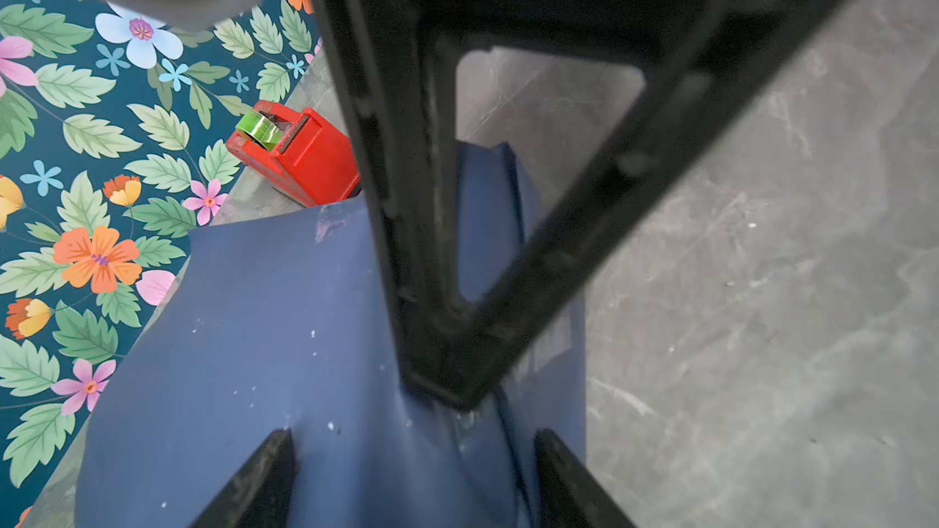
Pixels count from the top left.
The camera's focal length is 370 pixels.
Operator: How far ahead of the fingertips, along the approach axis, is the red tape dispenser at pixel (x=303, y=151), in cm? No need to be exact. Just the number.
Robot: 21
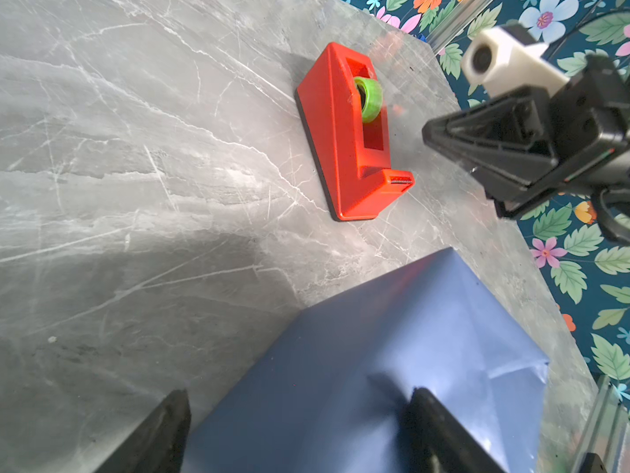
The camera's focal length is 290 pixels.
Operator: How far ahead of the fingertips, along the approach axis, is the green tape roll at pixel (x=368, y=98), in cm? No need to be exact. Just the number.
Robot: 24
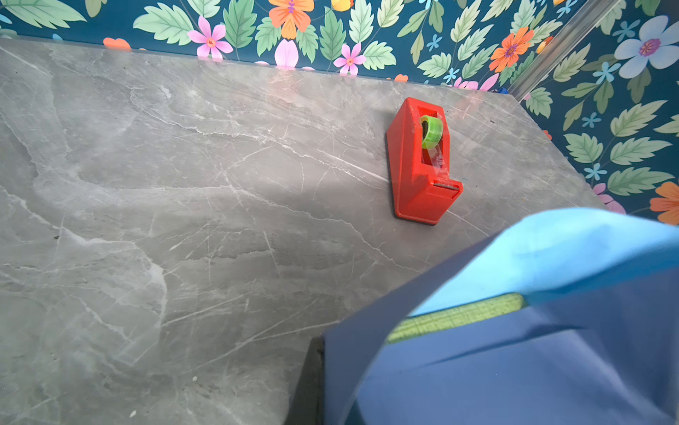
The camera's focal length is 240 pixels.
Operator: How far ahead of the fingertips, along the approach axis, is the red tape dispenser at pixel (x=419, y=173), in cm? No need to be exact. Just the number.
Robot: 22
